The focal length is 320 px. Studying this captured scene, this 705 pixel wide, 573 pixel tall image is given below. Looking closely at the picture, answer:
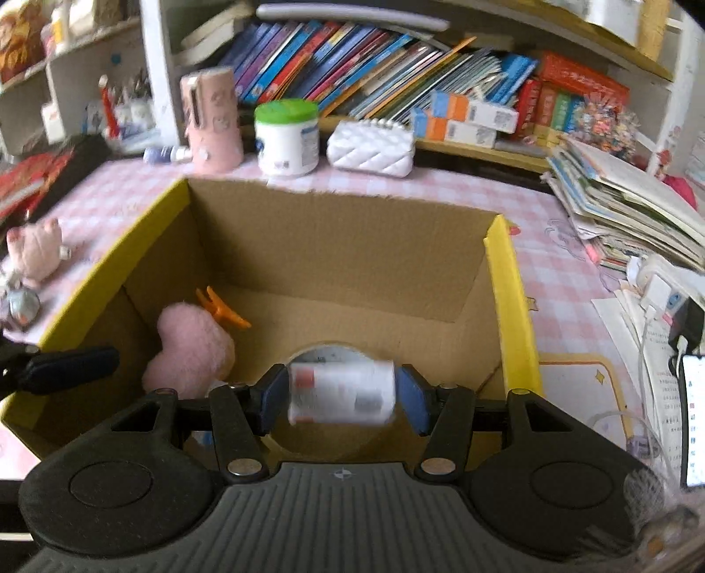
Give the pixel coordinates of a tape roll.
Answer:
(326, 353)

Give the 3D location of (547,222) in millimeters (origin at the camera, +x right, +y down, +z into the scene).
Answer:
(316, -107, 422)

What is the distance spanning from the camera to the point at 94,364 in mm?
128

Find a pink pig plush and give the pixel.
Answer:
(35,251)

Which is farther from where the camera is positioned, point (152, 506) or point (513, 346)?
point (513, 346)

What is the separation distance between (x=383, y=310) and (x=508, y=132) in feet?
1.54

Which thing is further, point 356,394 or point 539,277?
point 539,277

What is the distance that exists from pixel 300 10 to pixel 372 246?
452mm

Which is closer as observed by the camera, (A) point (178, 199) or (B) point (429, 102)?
(A) point (178, 199)

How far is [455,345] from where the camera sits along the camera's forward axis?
0.26 metres

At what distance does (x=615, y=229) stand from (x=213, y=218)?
48.7 centimetres

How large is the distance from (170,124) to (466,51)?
1.805ft

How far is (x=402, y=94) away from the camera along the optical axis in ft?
1.64

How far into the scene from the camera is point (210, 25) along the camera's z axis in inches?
15.96

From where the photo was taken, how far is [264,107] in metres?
0.42

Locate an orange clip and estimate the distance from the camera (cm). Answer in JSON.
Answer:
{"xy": [220, 309], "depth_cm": 23.3}

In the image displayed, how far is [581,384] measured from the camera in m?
0.24

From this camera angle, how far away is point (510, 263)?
6.67 inches

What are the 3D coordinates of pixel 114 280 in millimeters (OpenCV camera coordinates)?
(-142, -8, 173)

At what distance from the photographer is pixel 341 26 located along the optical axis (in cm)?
43.0

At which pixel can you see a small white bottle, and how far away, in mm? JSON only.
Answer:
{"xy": [342, 392], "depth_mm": 131}
